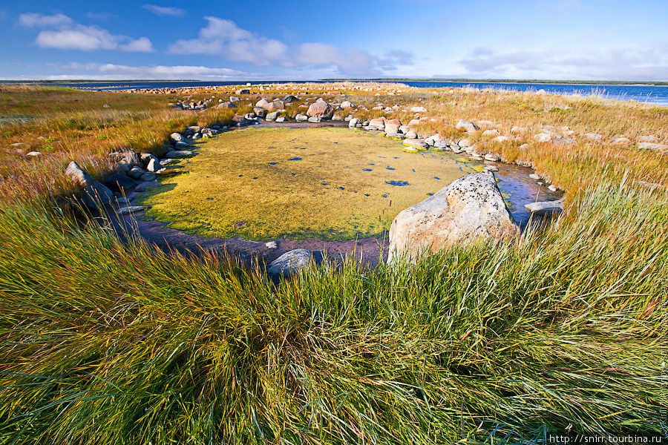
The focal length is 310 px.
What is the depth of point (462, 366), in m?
1.67
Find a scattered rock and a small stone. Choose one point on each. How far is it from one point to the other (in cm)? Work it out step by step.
Scattered rock: pixel (453, 217), depth ≈ 256.1 cm
Small stone: pixel (290, 262), depth ≈ 245.4 cm
Offset in the image plane ≈ 138.8 cm
Depth offset = 256.1 − 245.4 = 10.7 cm
Straight-line distance = √(offset in the image plane² + depth offset²) = √(138.8² + 10.7²) = 139.2 cm
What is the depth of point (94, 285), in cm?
188.9
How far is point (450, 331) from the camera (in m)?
1.70
